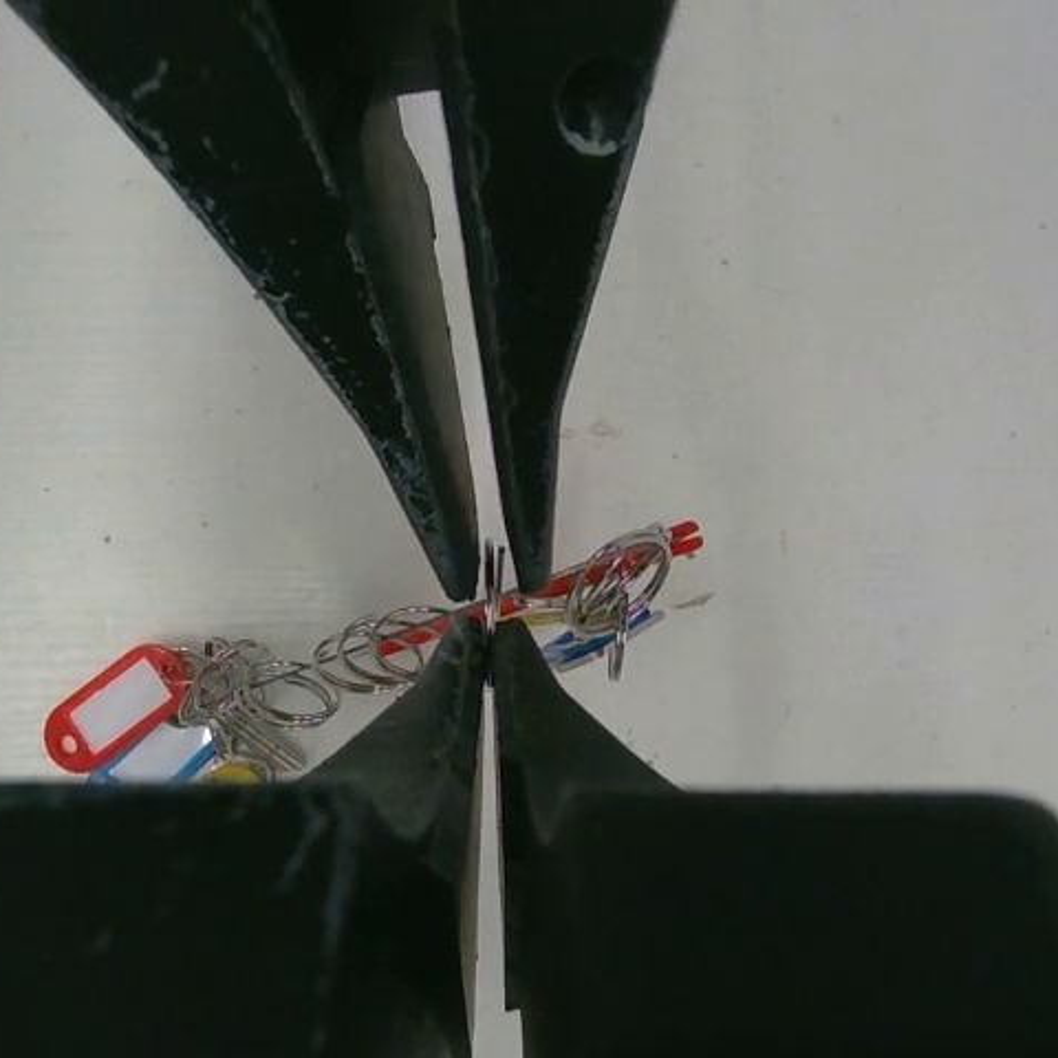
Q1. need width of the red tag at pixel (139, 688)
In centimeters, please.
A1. 2 cm

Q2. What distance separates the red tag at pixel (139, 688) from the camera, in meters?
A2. 0.26 m

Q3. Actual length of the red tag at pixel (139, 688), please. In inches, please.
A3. 2 in

